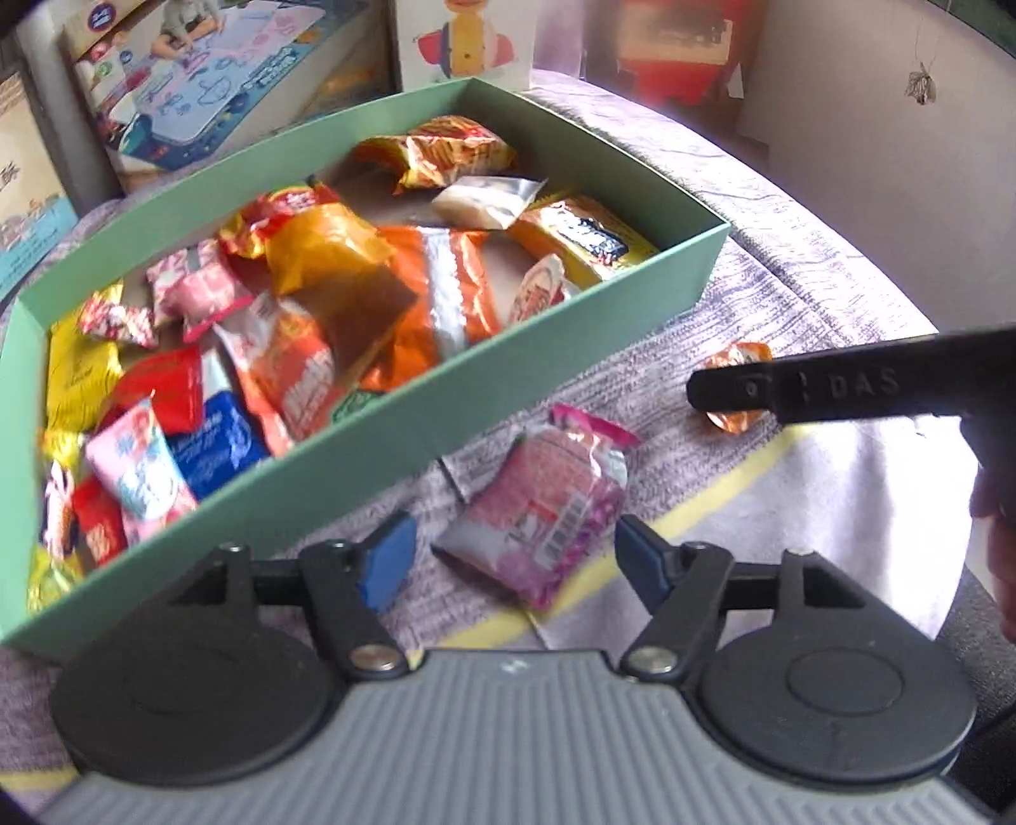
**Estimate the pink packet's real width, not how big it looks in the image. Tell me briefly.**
The pink packet has a width of 4.8 centimetres.

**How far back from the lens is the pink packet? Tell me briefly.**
Relative to the camera, the pink packet sits at a depth of 17.4 centimetres.

